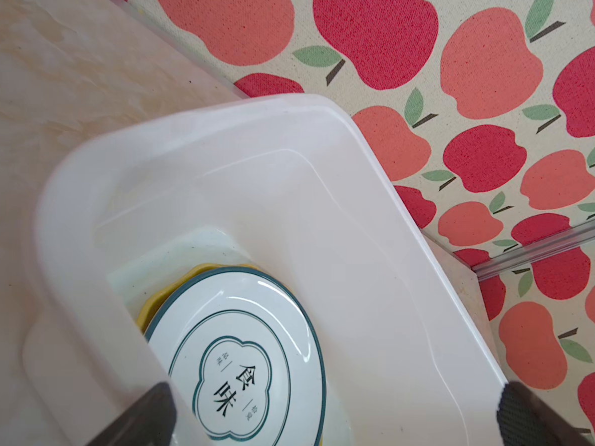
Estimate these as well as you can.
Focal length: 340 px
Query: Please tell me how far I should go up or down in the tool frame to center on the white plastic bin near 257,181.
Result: down by 2.5 cm
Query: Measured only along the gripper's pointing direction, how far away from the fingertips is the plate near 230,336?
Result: around 14.3 cm
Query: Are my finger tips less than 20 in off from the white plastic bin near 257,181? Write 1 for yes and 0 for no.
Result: 1
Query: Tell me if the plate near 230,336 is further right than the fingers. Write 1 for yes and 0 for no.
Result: 0
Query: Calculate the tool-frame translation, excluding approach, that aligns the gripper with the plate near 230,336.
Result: left by 9.1 cm, down by 13.0 cm
